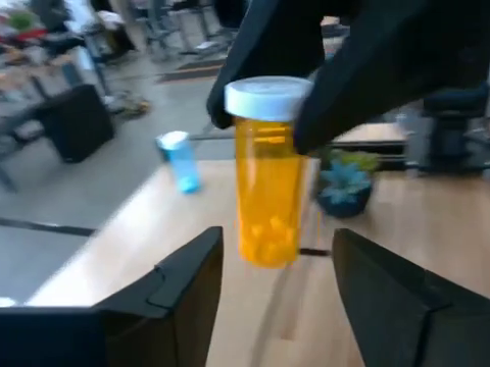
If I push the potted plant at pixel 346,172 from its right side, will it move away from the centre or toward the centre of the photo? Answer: Toward the centre.
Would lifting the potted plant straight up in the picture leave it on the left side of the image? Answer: No.
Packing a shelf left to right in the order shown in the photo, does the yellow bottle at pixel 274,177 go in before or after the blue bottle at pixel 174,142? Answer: After.
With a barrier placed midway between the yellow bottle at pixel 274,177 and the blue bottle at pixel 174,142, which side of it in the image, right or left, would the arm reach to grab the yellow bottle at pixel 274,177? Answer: Right.
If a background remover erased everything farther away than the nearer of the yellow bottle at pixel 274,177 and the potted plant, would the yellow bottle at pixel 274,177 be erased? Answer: No.
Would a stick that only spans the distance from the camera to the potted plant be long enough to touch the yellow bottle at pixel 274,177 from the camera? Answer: Yes.
